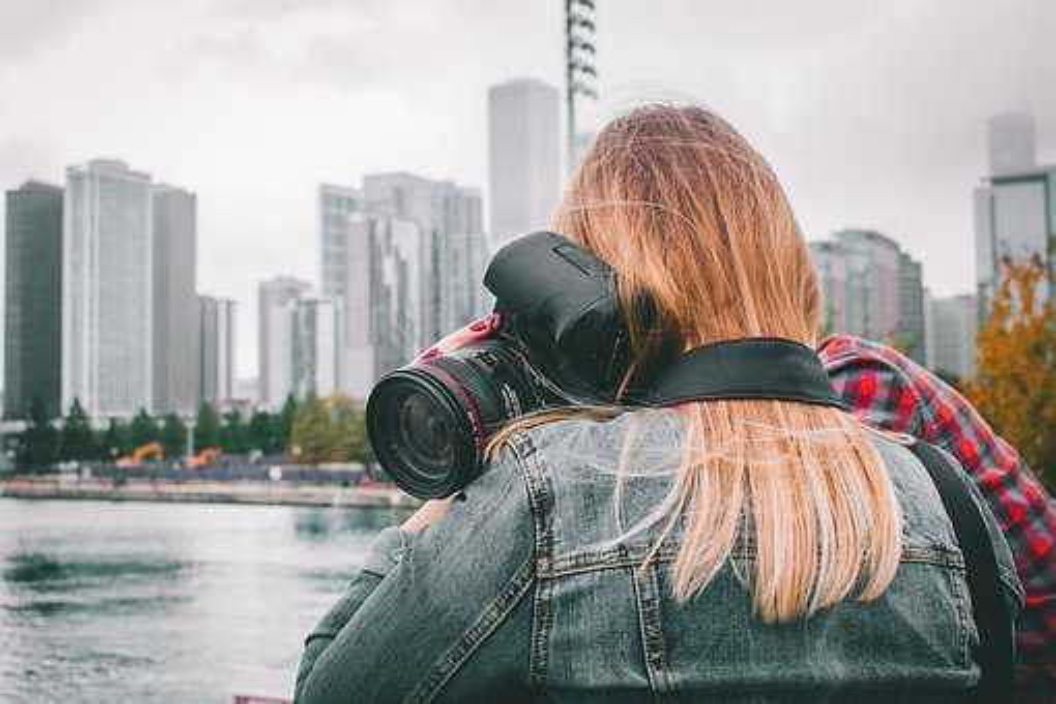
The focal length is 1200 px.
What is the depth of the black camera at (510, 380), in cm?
106.4
